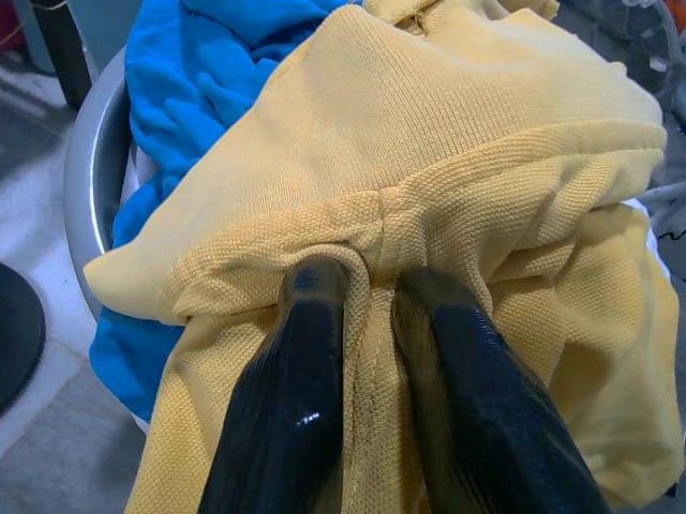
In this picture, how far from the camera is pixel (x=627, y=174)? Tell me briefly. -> 0.113 metres, roughly.
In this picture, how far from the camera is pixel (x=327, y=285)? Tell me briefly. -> 0.082 metres, roughly.
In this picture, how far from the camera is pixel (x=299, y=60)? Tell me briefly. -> 0.148 metres, roughly.
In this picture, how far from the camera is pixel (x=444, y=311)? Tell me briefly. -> 0.074 metres, roughly.
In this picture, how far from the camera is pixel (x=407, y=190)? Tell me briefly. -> 0.094 metres, roughly.
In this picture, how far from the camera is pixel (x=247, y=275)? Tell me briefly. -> 0.098 metres, roughly.
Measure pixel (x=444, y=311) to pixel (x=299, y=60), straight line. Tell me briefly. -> Approximately 0.112 metres.
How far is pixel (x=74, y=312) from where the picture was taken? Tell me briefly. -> 0.723 metres or so.
